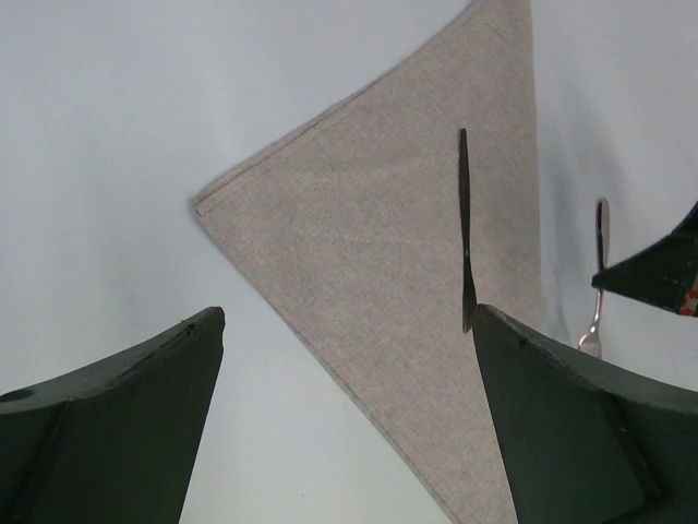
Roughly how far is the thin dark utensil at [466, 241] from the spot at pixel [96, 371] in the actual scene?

The estimated distance from the spot at pixel [96, 371] to the thin dark utensil at [466, 241] is 39.2 cm.

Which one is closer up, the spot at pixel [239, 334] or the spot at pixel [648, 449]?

In the comparison between the spot at pixel [239, 334] and the spot at pixel [648, 449], the closer to the camera is the spot at pixel [648, 449].

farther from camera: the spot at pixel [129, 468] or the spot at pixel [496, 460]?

Of the spot at pixel [129, 468] and the spot at pixel [496, 460], the more distant from the viewpoint is the spot at pixel [496, 460].

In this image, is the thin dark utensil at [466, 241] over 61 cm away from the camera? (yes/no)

no

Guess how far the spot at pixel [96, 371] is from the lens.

Looking through the camera, the spot at pixel [96, 371] is about 9.1 cm away.

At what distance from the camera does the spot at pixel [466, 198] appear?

From the viewpoint of this photo, the spot at pixel [466, 198] is 44.7 cm away.

